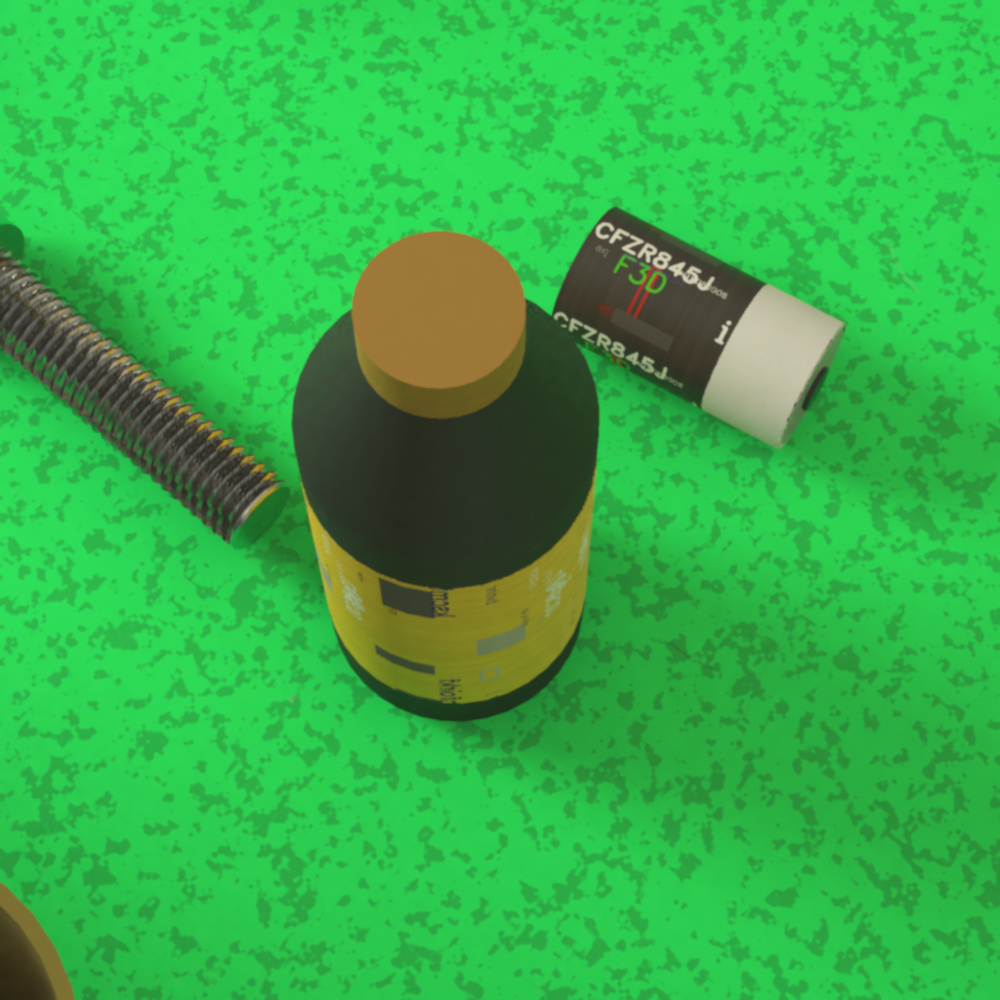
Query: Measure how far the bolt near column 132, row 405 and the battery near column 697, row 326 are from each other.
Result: Approx. 130 mm
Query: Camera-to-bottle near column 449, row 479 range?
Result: Approx. 439 mm
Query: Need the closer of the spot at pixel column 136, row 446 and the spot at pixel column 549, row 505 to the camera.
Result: The spot at pixel column 549, row 505
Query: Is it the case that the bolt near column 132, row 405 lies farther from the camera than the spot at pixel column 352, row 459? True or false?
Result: True
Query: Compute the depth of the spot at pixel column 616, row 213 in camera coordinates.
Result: Approx. 566 mm
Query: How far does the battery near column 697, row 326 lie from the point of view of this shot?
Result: Approx. 553 mm
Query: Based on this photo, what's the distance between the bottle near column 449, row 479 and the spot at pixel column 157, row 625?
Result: Approx. 145 mm
